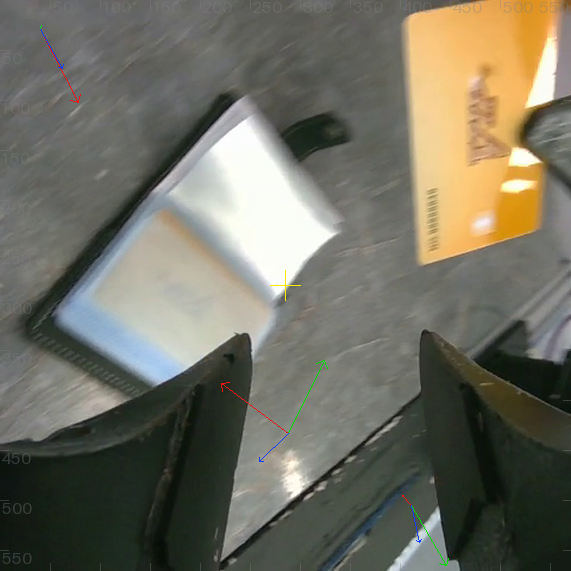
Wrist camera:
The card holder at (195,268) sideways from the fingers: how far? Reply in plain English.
2.8 inches left, approximately.
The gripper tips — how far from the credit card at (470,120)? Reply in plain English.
Around 3.6 inches, I'd say.
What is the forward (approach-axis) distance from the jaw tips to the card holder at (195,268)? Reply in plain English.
It's 3.2 inches.
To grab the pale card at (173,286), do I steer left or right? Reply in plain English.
Hmm, left.
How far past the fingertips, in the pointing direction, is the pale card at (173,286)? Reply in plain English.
2.7 inches.
